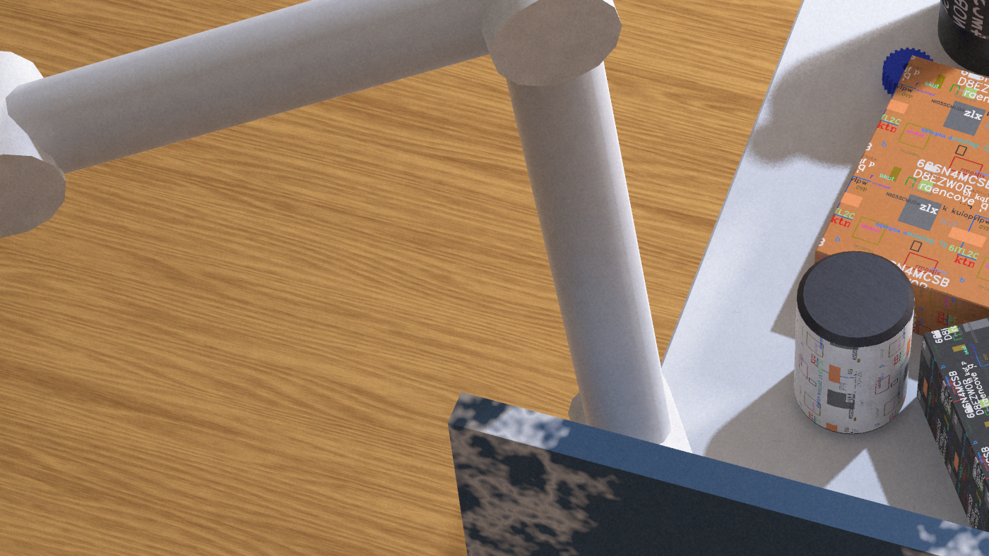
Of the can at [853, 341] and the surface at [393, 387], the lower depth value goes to the can at [853, 341].
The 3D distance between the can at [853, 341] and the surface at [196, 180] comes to 121 cm.
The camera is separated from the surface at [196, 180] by 285 cm.
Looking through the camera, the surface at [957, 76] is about 196 cm away.
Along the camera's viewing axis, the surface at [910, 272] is 187 cm out.
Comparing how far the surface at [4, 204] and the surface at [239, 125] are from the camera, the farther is the surface at [239, 125].
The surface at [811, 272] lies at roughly 181 cm from the camera.
